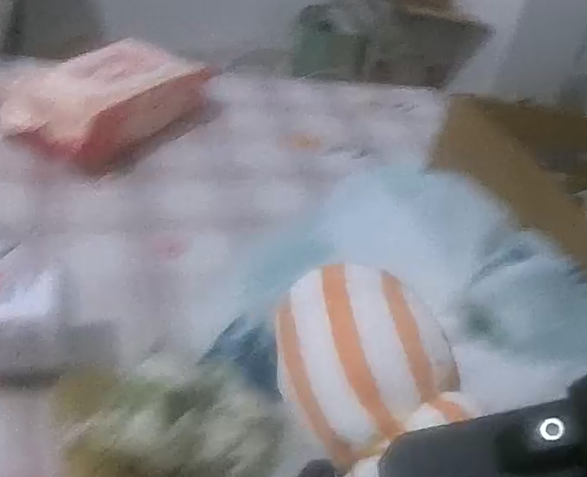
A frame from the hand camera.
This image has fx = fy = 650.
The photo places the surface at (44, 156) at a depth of 508 mm.
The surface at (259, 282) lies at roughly 393 mm from the camera.
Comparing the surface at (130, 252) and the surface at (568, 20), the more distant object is the surface at (568, 20).
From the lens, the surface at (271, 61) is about 2042 mm away.
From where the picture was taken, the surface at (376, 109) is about 716 mm away.
